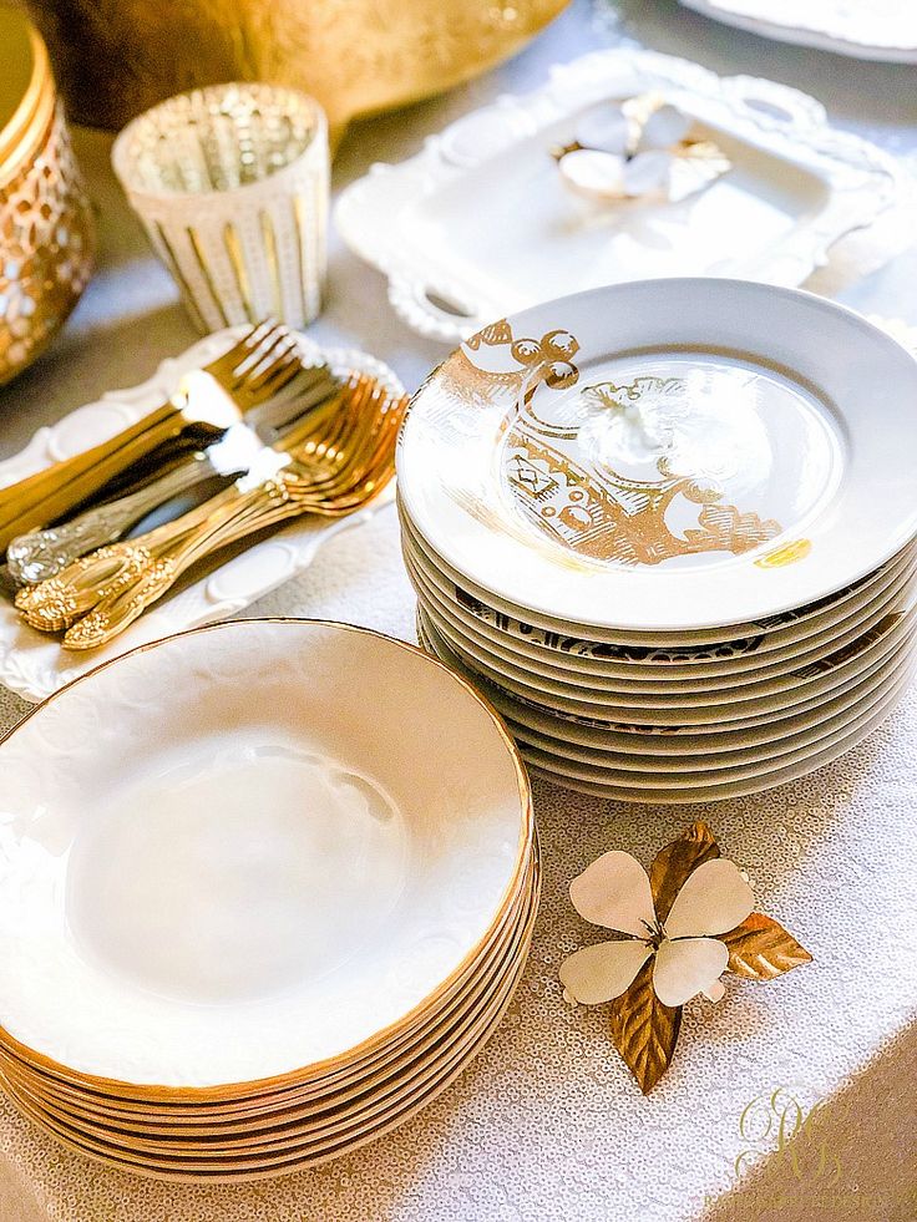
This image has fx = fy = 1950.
The gold candle holder seen at x=234, y=198 is approximately 88mm in width.
The depth at the flower ornament with gold leaves seen at x=669, y=943 is 636mm.
Straight-line distance, the white scalloped serving platter seen at x=570, y=244 to the scalloped edge tray seen at x=558, y=100: 118mm.
